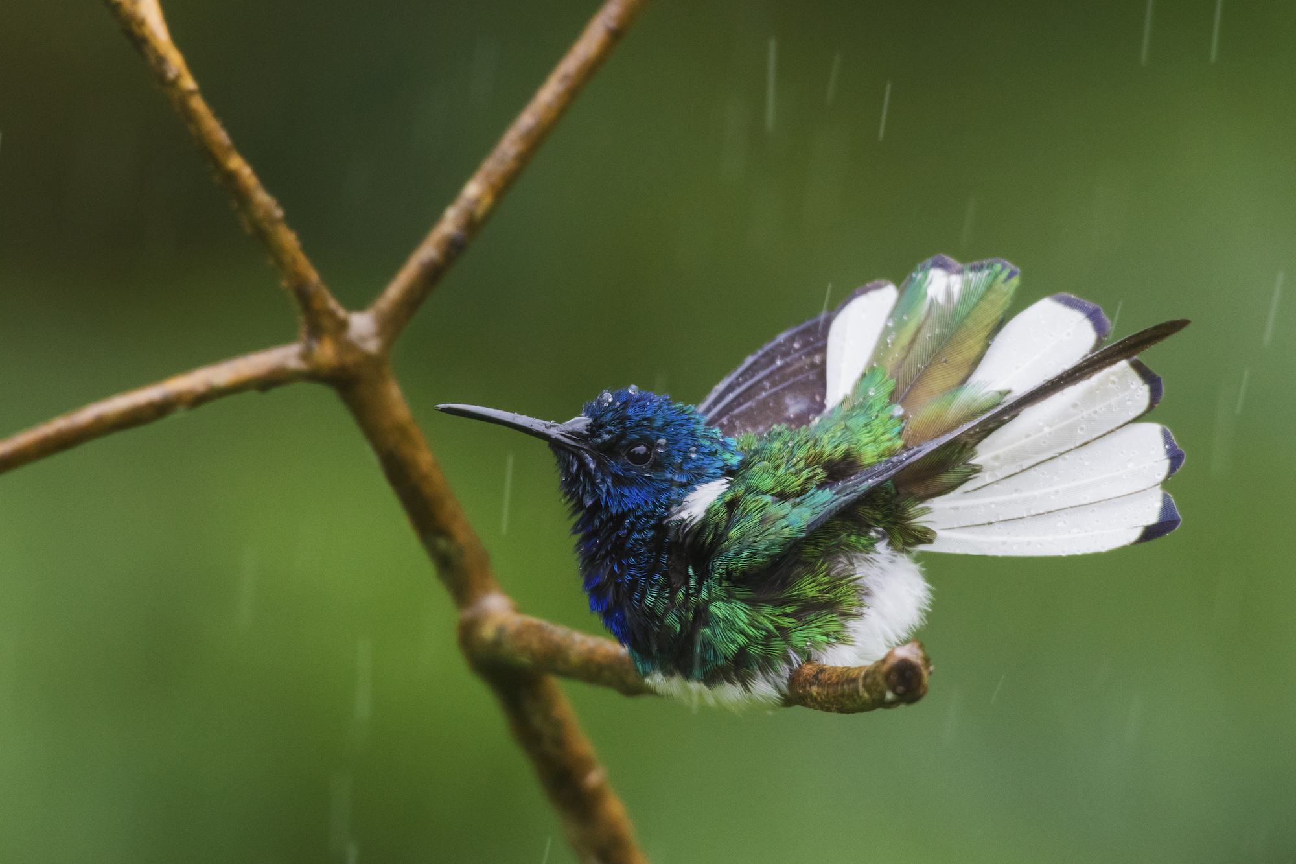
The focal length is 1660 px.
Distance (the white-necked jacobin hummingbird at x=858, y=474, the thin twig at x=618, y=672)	4 cm
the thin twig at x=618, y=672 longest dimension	6 cm
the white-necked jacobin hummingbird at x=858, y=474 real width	4 cm
